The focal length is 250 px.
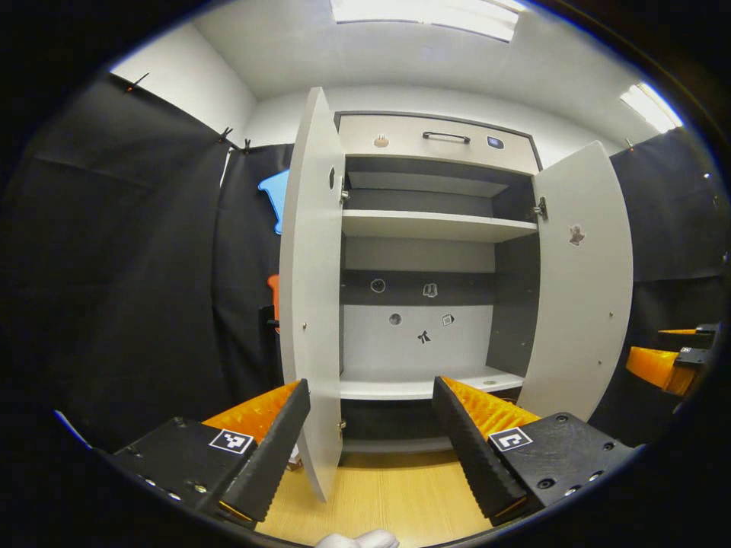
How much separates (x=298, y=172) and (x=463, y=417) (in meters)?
0.257

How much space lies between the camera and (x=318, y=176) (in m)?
0.280

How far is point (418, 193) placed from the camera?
2.256 ft

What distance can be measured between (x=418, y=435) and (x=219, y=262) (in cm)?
94.8

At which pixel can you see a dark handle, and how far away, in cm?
(446, 136), 44.6 cm

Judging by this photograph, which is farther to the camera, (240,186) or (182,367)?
(240,186)

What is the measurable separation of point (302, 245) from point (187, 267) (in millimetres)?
696

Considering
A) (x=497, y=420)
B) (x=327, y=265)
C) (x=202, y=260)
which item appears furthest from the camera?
(x=202, y=260)

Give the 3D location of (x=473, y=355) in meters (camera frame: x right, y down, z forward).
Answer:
(0.343, 0.295, 0.687)

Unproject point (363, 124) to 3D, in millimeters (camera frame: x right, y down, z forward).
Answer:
(-9, -383, 454)

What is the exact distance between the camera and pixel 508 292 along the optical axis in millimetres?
582

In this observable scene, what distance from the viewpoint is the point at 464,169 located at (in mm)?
482

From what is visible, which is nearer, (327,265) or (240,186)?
(327,265)

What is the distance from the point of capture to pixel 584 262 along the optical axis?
303 millimetres

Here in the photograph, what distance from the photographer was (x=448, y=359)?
0.689m

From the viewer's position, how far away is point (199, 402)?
2.026 ft

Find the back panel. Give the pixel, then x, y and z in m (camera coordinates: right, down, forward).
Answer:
(416, 334), at (0.149, 0.204, 0.691)

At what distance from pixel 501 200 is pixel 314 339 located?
65.7 centimetres

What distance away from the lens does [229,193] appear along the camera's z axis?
2.730ft
